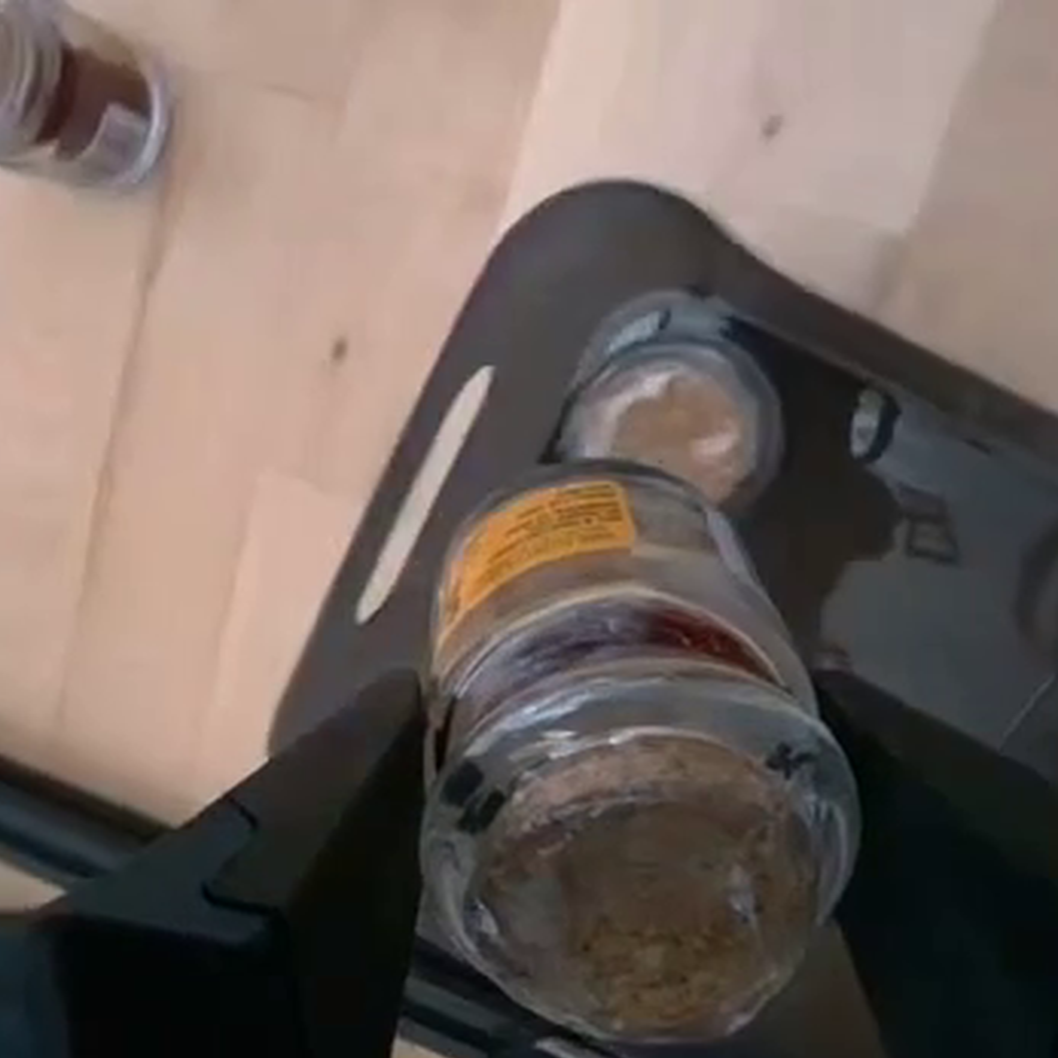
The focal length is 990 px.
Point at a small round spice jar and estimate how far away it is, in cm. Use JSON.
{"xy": [605, 657], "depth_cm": 8.4}
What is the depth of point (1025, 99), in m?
0.214
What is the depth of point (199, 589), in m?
0.276
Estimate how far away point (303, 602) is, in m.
0.270
